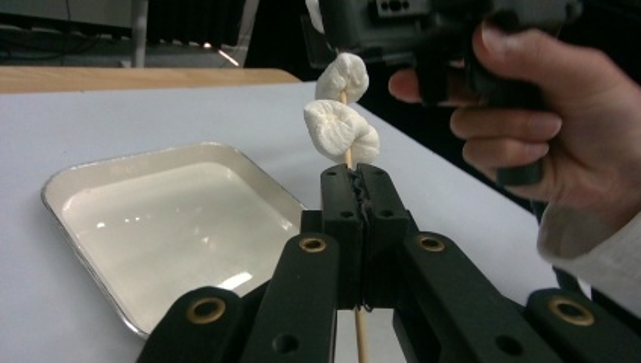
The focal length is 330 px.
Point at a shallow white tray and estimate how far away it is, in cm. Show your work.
Position in the image: (151, 218)
Edge pixels: (83, 263), (273, 178)
Apparent span = sqrt((273 - 83)**2 + (263 - 178)**2) = 208 px
Real span ~ 15.0 cm
Depth = focal length * real span / apparent span = 330 * 15.0 / 208 = 23.8 cm
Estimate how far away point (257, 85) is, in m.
0.50
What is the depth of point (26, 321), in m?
0.16
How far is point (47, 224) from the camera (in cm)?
20.0
